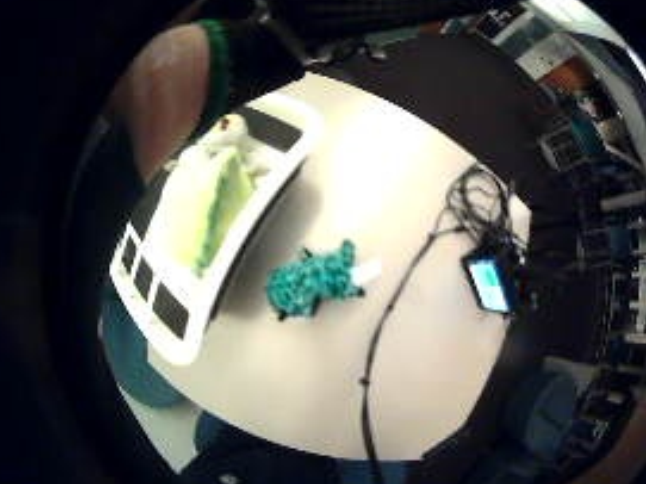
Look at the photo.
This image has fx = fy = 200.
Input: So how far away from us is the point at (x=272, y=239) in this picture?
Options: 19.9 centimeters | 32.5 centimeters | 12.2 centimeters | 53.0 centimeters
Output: 32.5 centimeters
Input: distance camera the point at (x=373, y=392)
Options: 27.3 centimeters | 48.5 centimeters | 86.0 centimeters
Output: 27.3 centimeters
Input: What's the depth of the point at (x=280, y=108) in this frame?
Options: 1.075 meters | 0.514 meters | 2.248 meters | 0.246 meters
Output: 0.246 meters
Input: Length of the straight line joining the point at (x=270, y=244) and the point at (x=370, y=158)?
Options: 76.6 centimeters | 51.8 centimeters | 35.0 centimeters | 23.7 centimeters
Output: 23.7 centimeters
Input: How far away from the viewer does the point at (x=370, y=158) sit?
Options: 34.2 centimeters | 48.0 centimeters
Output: 34.2 centimeters
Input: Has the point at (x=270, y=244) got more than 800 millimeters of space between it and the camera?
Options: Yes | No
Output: No
